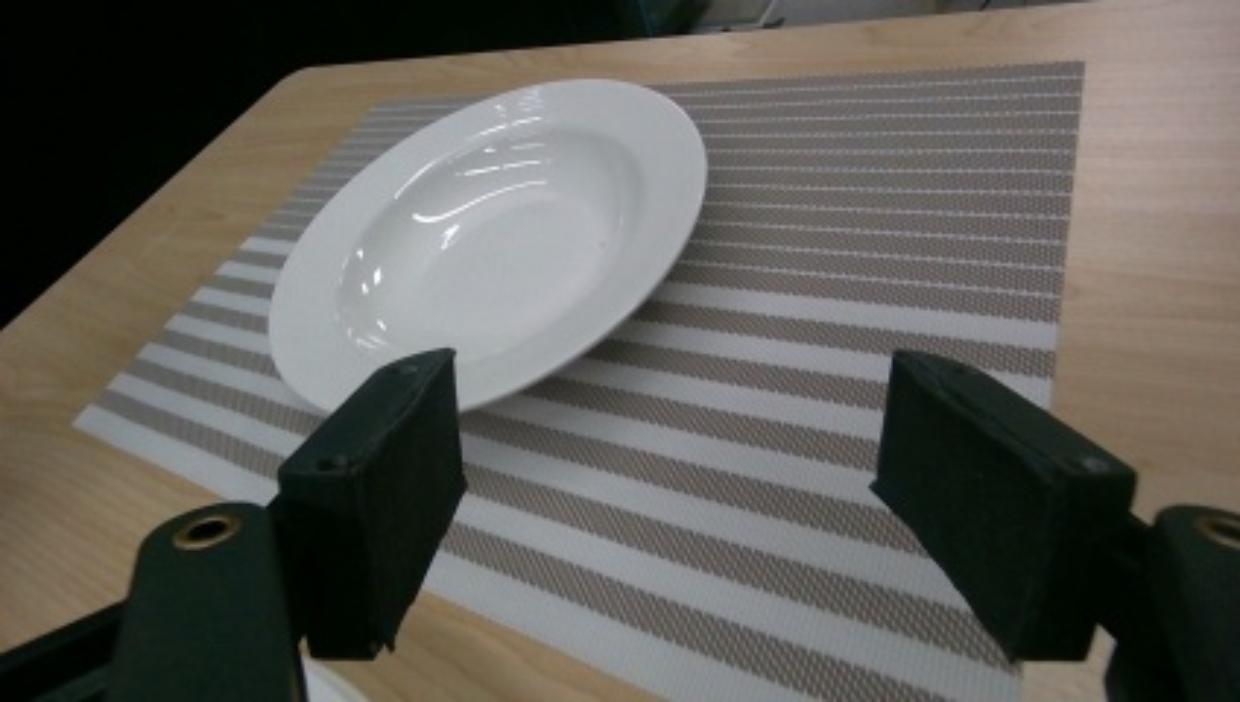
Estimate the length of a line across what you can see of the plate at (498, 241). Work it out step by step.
Physical span ≈ 20.2 cm
Edges: (285, 376), (692, 122)
Span in the image = √((692 − 285)² + (376 − 122)²) = 480 px
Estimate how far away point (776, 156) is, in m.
0.304
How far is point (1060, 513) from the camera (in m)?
0.064
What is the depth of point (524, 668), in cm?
19.6
